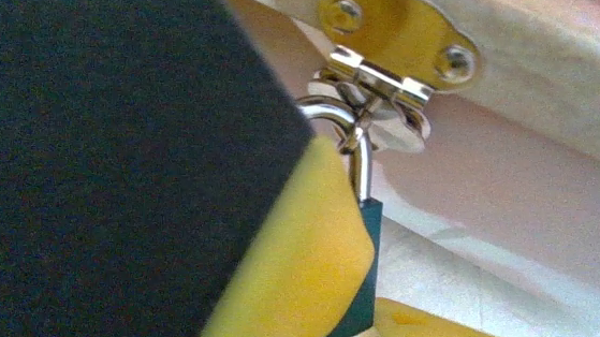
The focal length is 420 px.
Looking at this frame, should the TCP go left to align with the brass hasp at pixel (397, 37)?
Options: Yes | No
No

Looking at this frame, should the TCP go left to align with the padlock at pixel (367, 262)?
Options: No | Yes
No

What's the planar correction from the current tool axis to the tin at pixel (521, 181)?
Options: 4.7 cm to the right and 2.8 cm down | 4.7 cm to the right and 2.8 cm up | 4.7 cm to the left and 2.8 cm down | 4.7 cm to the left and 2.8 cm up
4.7 cm to the right and 2.8 cm up

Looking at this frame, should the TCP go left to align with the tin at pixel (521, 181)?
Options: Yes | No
No

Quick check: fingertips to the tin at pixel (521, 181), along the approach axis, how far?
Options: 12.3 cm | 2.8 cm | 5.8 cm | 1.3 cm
1.3 cm

